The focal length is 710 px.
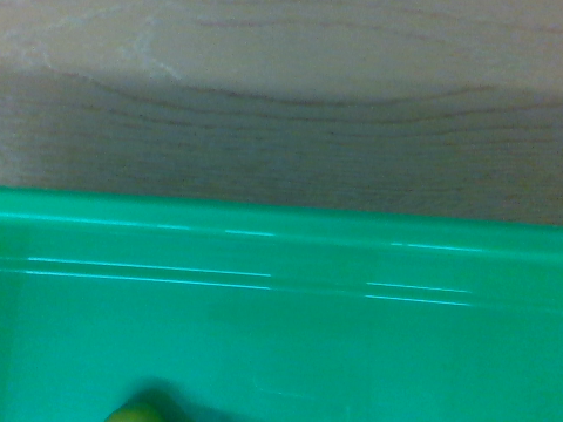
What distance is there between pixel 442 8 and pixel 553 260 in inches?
7.31

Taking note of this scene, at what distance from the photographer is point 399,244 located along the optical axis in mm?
239

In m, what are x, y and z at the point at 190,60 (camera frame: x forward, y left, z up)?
(0.379, 0.048, 0.080)

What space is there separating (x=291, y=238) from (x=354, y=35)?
0.570 feet

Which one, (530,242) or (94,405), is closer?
(530,242)

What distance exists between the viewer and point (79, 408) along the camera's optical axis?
364 mm

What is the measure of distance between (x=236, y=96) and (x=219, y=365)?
0.140 m

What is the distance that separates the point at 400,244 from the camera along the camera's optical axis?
0.783 ft

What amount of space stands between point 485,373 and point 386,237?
15.6cm

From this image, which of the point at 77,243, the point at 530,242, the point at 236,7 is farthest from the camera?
the point at 236,7

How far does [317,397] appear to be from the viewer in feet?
1.185

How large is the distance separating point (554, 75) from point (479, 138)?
49 mm

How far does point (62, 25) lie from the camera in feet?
1.253

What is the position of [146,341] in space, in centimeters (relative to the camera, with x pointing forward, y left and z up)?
(36.5, 7.0, -6.7)

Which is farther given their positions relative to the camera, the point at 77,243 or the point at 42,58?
the point at 42,58

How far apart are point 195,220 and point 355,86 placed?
0.543 ft

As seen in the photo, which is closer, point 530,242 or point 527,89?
point 530,242

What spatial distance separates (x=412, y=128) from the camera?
1.228 feet

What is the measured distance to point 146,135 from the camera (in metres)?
0.377

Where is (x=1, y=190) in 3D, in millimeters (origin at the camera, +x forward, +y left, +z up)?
(247, 97, 7)

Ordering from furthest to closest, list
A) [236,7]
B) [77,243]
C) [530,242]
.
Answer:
[236,7] > [77,243] > [530,242]

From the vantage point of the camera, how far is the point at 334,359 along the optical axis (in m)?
0.362

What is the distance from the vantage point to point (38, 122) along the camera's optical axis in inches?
14.92
